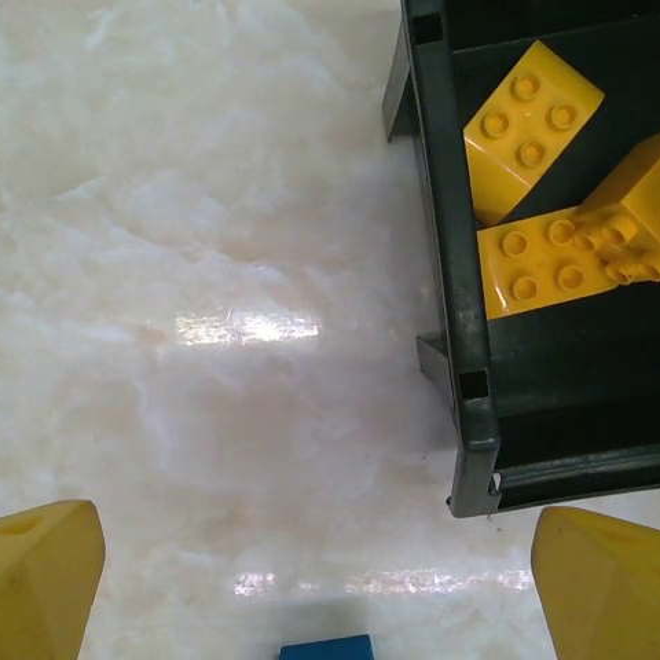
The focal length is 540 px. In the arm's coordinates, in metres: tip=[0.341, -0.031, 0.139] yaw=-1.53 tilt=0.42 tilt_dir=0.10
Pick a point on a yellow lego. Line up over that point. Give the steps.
Yellow lego: pixel (543, 102)
Spot straight below the gripper: (324, 408)
Gap right in the picture ≈ 0.075 m
Gap up in the picture ≈ 0.112 m
Picture right, in the arm's axes = (cos(yaw), sin(yaw)) = (cos(-1.53), sin(-1.53)) = (0.041, -0.999)
Picture up, in the arm's axes = (-sin(yaw), cos(yaw)) = (0.999, 0.041)
Move = gap right × picture right + gap up × picture up = 0.075 × (0.041, -0.999) + 0.112 × (0.999, 0.041) = (0.115, -0.070) m
Goal = tip + move = (0.341, -0.031) + (0.115, -0.070) = (0.456, -0.101) m
Distance to move = √(0.115² + (-0.070)²) = 0.135 m
Lined up to begin with (within 0.02 m)? 0.135 ≥ 0.02, so no
